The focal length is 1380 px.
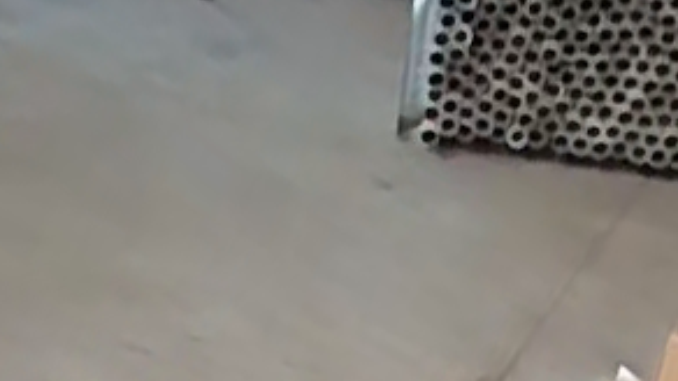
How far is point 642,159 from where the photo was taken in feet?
6.491

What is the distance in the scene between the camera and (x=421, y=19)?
75.42 inches

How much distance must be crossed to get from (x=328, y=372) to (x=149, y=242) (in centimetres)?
32.7

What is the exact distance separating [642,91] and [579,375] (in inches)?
25.60

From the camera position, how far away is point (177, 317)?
144.7cm

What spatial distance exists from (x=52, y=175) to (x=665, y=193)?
838mm

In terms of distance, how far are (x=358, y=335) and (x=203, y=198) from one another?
31.5 centimetres

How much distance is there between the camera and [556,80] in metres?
1.901

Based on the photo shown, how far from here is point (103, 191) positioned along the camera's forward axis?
1.675 m

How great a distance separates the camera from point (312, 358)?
1.394 metres

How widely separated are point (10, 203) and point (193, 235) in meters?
0.226

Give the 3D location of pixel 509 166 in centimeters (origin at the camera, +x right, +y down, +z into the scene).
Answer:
(24.0, -3.4, 195.6)

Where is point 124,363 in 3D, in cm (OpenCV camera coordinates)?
(-21.2, 17.1, 135.3)

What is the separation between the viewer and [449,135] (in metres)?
1.947

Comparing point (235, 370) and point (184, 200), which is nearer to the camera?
point (235, 370)

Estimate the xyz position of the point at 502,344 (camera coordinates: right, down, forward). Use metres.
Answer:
(0.177, 0.167, 1.490)

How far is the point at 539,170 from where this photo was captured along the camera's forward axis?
1.965 metres

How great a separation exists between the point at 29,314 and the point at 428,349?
0.425m

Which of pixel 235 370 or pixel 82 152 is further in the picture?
pixel 82 152

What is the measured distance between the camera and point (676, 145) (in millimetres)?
1961
